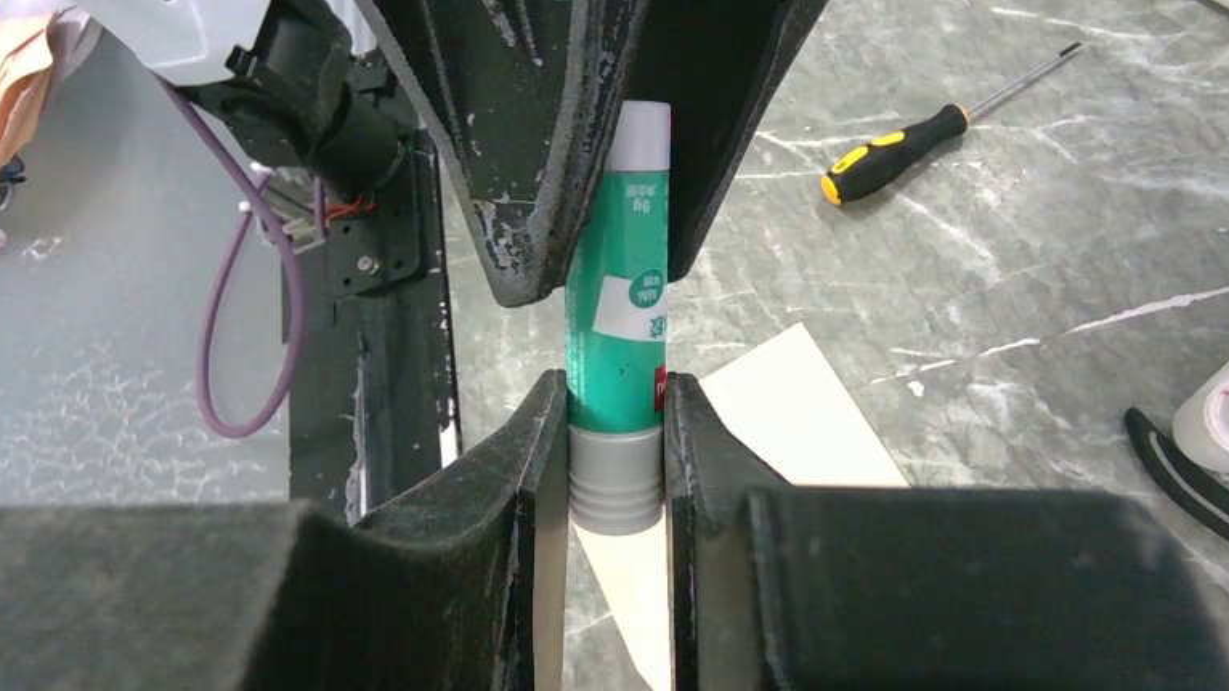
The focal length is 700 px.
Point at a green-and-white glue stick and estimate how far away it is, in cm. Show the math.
Location: (615, 282)
Opposite edges: (566, 317), (666, 318)
Span in pixels = sqrt((666 - 566)**2 + (318 - 317)**2) = 100 px
Actual span ~ 1.8 cm
Distance = focal length * actual span / span in pixels = 700 * 1.8 / 100 = 12.6 cm
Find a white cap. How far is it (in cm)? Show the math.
Location: (639, 154)
Opposite edges: (637, 101), (637, 170)
Span in pixels = 170 - 101 = 69 px
Actual span ~ 1.1 cm
Distance = focal length * actual span / span in pixels = 700 * 1.1 / 69 = 11.2 cm
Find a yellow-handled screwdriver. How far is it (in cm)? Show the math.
Location: (880, 161)
Opposite edges: (824, 193), (1069, 57)
Span in pixels = sqrt((1069 - 824)**2 + (193 - 57)**2) = 280 px
Actual span ~ 15.8 cm
Distance = focal length * actual span / span in pixels = 700 * 15.8 / 280 = 39.5 cm
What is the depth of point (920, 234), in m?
0.374
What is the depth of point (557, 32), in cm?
9.5
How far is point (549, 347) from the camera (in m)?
0.418
